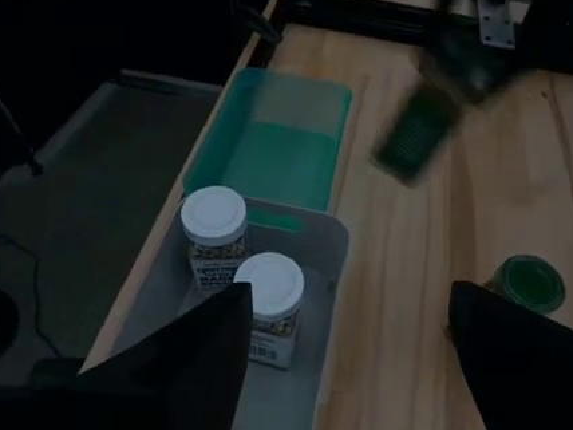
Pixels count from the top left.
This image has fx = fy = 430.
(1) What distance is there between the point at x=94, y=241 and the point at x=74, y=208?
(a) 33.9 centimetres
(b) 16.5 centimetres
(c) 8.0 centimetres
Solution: b
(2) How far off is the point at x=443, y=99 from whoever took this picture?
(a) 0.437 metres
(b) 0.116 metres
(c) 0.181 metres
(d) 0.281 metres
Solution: d
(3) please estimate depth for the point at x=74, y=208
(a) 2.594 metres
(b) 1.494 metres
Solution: b
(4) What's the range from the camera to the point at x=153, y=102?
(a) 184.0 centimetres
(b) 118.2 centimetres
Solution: a
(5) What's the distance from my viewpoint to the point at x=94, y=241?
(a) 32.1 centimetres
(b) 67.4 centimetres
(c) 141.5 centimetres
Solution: c
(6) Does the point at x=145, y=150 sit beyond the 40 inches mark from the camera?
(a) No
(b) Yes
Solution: b
